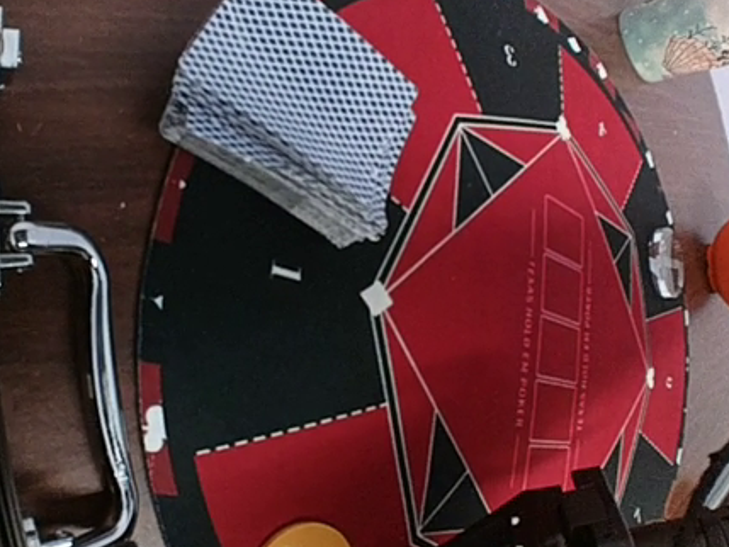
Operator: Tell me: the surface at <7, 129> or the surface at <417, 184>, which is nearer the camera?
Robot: surface at <7, 129>
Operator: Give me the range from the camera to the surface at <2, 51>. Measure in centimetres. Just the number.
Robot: 13.3
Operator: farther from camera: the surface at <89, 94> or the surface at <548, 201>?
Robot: surface at <548, 201>
